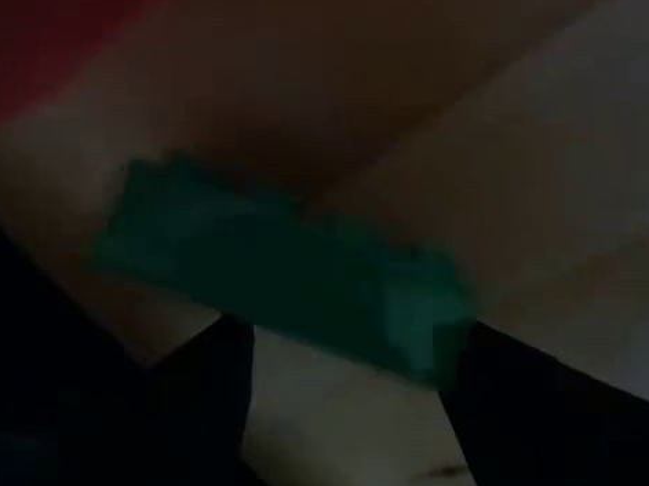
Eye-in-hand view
**Question:** Can you tell how far the green brick located at column 288, row 276 is from the camera in cm?
**Answer:** 8.7

**Question:** does the spot at column 25, row 226 sit closer to the lens than the spot at column 586, row 175 does
**Answer:** No

**Question:** Report the depth value at the spot at column 547, row 83. [cm]
**Answer:** 8.9

**Question:** What's the camera's distance to the spot at column 312, row 254 in cm?
**Answer:** 8.8

